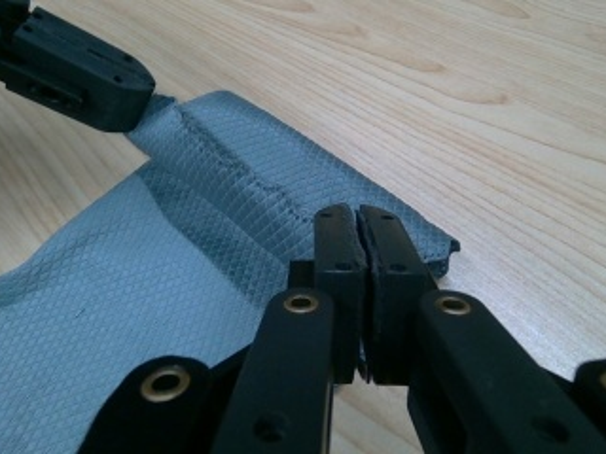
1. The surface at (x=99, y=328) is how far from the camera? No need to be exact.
Its depth is about 15cm.
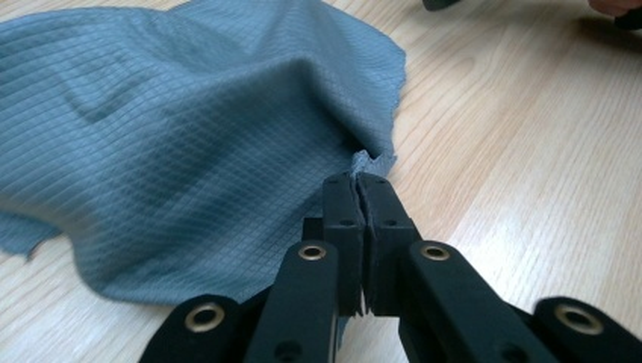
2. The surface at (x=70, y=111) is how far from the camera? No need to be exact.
Its depth is about 9cm.
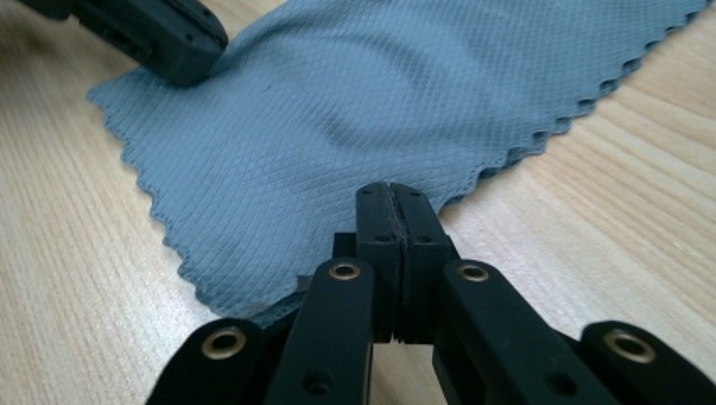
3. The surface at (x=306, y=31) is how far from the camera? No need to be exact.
Its depth is about 15cm.
